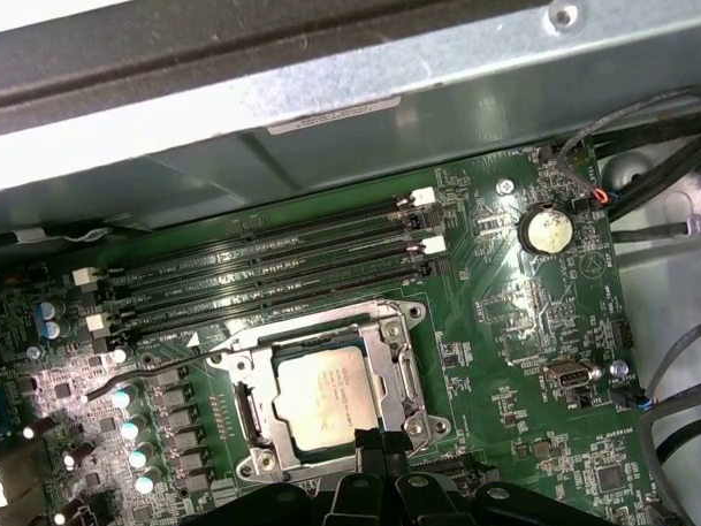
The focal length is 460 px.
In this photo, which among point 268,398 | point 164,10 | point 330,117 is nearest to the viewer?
point 164,10

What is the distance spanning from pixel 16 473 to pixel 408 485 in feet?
0.598

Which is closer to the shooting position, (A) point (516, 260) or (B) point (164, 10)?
(B) point (164, 10)

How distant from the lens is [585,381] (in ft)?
0.649

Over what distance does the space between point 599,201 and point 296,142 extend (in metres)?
0.143

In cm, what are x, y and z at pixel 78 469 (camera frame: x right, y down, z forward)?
(-12.9, 9.8, 21.3)

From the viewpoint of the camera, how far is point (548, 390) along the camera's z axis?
21.0 cm

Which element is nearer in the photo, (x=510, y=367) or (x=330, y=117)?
(x=330, y=117)

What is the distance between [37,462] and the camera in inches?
8.13

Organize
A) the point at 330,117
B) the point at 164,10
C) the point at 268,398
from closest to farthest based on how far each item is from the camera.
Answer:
the point at 164,10, the point at 330,117, the point at 268,398

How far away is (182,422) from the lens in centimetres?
20.5

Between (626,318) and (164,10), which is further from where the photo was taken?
(626,318)

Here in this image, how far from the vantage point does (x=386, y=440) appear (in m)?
0.143

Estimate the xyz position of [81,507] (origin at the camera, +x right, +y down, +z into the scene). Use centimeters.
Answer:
(-12.5, 11.3, 20.7)

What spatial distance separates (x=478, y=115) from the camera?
133 millimetres

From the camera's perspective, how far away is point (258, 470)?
0.680 ft

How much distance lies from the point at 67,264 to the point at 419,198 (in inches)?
6.39

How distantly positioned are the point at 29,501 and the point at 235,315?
0.409ft

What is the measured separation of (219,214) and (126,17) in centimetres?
15.5

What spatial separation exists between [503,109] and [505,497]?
102 millimetres

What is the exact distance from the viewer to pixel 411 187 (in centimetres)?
20.5

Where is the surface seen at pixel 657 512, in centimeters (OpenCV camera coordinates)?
(14.7, 11.9, 21.1)

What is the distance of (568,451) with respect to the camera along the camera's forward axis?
21.1 centimetres
